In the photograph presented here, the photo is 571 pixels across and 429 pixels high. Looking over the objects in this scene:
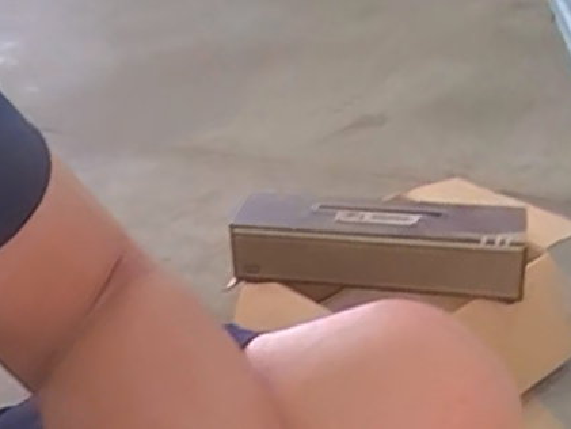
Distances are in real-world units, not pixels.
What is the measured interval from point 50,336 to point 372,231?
0.727 metres

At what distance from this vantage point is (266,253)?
1.065 metres

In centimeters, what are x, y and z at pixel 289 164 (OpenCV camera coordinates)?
(1.0, -11.7, 188.1)

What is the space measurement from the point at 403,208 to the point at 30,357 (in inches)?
29.23

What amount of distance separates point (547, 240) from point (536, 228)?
0.099 ft

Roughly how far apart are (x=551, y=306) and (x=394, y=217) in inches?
10.03

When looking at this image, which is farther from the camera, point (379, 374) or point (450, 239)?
point (450, 239)

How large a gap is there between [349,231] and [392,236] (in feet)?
0.195

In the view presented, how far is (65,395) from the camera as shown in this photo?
343mm

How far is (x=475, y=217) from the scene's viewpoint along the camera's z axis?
3.358 ft

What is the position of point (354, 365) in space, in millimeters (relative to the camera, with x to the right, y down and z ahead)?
(32, 69, 365)

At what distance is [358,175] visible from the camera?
1703 mm

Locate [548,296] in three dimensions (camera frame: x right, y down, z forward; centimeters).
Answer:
(35.9, 11.2, 107.8)

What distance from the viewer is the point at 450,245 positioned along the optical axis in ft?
3.269

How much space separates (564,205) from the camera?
4.928ft

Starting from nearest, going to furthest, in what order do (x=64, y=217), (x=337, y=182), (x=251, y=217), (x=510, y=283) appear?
(x=64, y=217) < (x=510, y=283) < (x=251, y=217) < (x=337, y=182)

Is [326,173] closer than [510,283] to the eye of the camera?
No

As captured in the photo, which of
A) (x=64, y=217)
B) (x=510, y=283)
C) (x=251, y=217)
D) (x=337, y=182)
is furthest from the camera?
(x=337, y=182)

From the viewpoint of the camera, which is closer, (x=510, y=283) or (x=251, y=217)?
(x=510, y=283)

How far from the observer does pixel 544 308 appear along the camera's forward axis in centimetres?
107.4

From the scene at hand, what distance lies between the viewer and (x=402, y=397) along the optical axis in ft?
1.157

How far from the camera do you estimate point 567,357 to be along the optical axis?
104.0 centimetres
